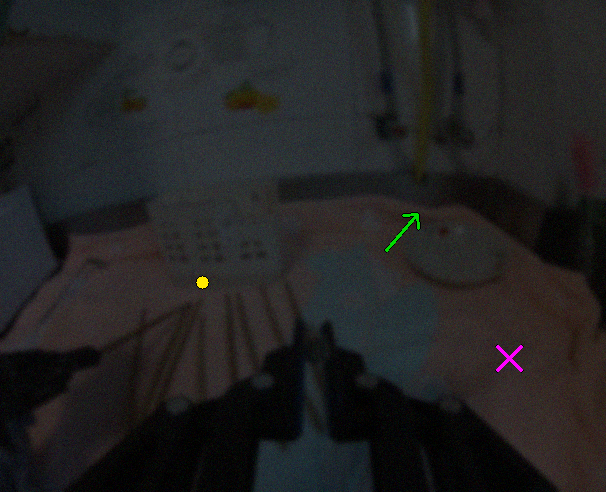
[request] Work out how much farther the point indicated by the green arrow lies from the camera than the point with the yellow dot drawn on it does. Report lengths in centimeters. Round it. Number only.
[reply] 8
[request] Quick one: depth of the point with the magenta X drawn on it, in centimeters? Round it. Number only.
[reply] 22
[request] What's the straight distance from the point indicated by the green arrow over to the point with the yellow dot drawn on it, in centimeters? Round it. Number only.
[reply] 39
